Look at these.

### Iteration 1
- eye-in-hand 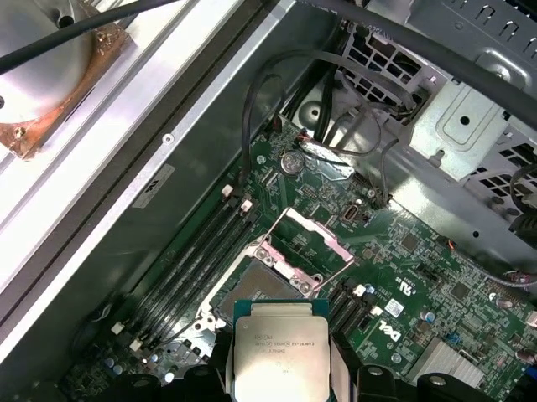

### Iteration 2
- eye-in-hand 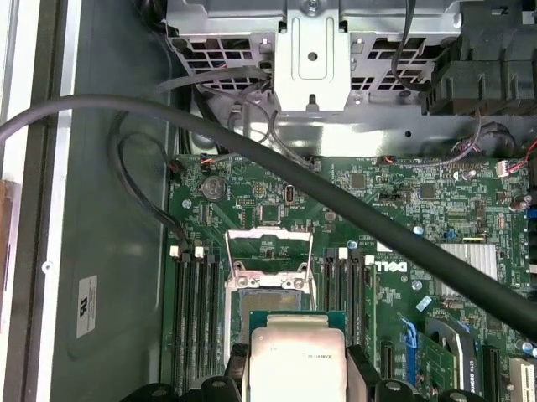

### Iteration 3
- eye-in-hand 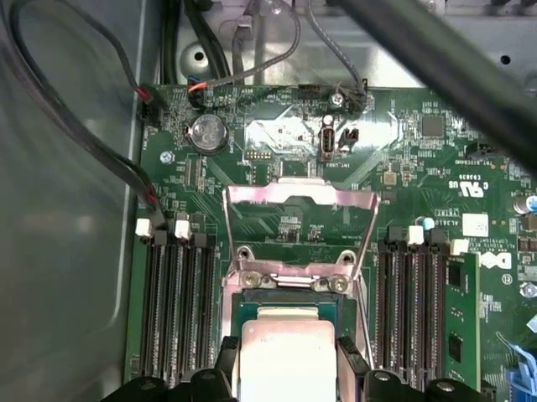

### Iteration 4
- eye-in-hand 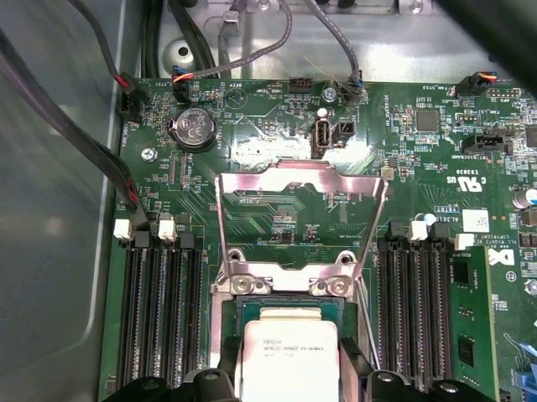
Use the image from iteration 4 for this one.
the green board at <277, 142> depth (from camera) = 0.175 m
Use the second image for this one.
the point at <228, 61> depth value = 0.253 m
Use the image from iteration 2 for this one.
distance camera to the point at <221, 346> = 0.275 m
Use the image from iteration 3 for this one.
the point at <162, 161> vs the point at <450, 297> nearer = The point at <450, 297>
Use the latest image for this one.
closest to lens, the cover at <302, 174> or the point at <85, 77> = The cover at <302, 174>
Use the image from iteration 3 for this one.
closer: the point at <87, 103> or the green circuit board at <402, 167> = The point at <87, 103>
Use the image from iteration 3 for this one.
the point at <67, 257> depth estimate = 0.136 m
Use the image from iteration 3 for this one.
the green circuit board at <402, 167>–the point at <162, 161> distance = 0.133 m
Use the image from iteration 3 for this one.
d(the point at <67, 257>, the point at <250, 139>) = 0.107 m
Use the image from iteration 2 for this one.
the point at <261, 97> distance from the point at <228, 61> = 0.060 m
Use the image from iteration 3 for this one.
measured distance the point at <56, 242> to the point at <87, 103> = 0.061 m
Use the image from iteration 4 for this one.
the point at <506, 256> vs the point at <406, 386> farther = The point at <506, 256>
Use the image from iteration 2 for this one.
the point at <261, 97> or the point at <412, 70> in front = The point at <412, 70>
